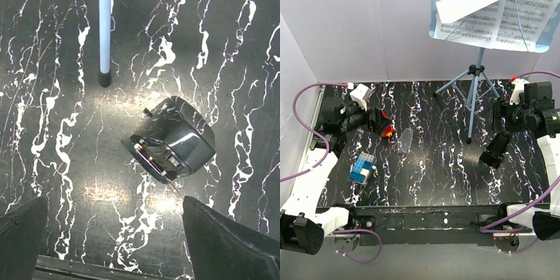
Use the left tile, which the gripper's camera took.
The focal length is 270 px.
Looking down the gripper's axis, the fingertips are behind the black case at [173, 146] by 0.101 m.
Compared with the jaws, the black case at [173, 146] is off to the right.
